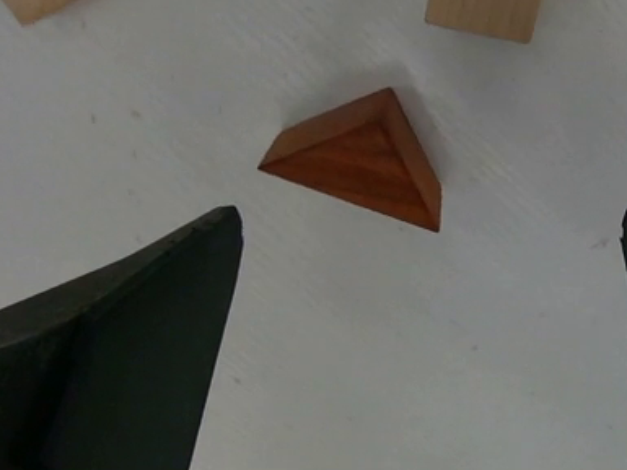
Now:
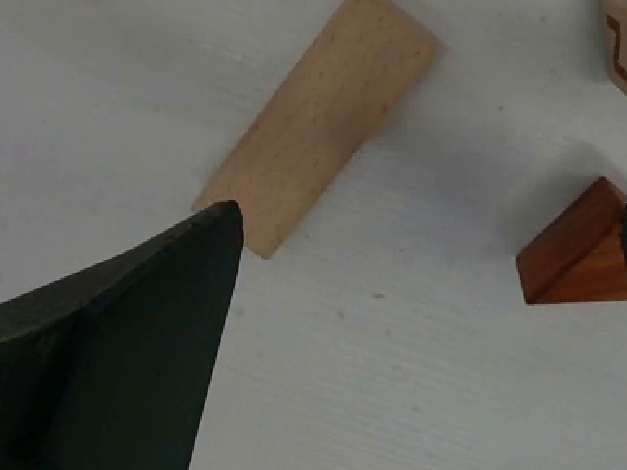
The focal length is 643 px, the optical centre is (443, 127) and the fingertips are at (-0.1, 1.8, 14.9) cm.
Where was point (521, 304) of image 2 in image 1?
[254, 168]
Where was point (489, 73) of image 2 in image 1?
out of view
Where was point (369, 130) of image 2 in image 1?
out of view
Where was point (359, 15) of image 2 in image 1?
out of view
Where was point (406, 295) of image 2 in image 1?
[163, 124]
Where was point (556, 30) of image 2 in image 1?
out of view
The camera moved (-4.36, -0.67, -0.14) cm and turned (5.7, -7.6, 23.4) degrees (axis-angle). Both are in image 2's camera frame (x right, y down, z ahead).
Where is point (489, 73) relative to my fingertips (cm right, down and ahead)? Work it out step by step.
In image 1: out of view, so can't triangulate
Depth by eye ~ 20.2 cm
Right of the camera = (x - centre x) * depth / focal length = (489 - 443) * 20.2 / 643 = 1.4 cm
Down from the camera = (y - centre y) * depth / focal length = (73 - 127) * 20.2 / 643 = -1.7 cm
From the fingertips = (right, down, depth) - fingertips = (1.4, -1.7, 20.2) - (-0.1, 1.8, 14.9) = (1.5, -3.5, 5.3) cm
Between the fingers? no
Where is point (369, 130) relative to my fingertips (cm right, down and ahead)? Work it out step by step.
In image 1: out of view, so can't triangulate
Depth by eye ~ 20.3 cm
Right of the camera = (x - centre x) * depth / focal length = (369 - 443) * 20.3 / 643 = -2.3 cm
Down from the camera = (y - centre y) * depth / focal length = (130 - 127) * 20.3 / 643 = 0.1 cm
From the fingertips = (right, down, depth) - fingertips = (-2.3, 0.1, 20.3) - (-0.1, 1.8, 14.9) = (-2.2, -1.7, 5.4) cm
Between the fingers? no
